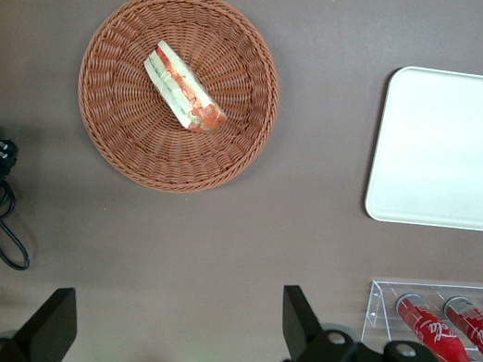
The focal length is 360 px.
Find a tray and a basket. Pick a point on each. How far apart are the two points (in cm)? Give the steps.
Tray: at (452, 145), depth ≈ 61.0 cm
Basket: at (119, 135), depth ≈ 57.4 cm
Difference in the image plane ≈ 55.6 cm
Depth difference = 61.0 - 57.4 = 3.6 cm
Total distance = √(difference in the image plane² + depth difference²) = √(55.6² + 3.6²) = 55.7 cm
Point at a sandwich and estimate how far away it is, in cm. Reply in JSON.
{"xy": [184, 89], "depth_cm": 48.2}
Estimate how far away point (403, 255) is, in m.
0.645
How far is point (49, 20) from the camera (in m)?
0.554
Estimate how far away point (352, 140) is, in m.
0.604
